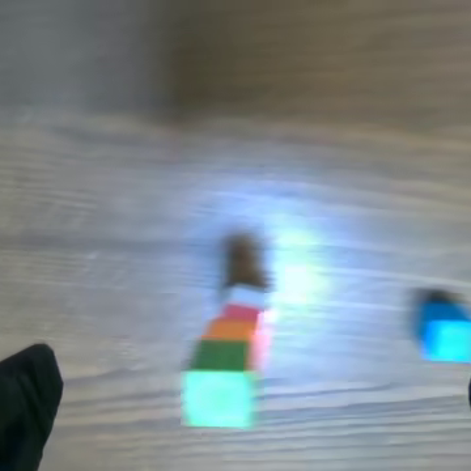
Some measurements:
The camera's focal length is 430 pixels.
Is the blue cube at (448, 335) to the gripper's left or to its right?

right

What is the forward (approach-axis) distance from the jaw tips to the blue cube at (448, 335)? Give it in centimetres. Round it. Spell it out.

twelve centimetres

